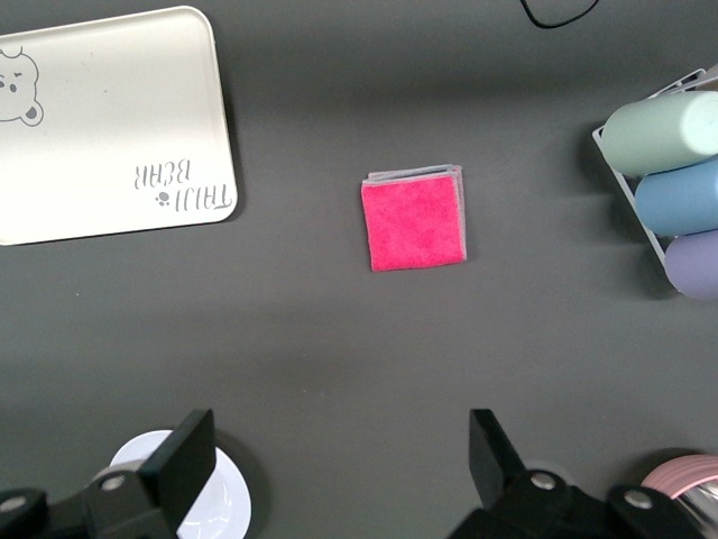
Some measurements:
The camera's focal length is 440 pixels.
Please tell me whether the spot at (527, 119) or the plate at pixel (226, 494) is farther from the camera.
The plate at pixel (226, 494).
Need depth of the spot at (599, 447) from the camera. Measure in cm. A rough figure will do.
Close to 58 centimetres.
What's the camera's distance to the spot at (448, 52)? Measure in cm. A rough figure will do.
About 52 centimetres.
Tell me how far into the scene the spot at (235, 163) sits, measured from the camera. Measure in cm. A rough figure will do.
The depth is 56 centimetres.
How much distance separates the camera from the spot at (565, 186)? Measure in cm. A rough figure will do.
I'd say 53 centimetres.
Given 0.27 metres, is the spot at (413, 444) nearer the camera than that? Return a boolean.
false
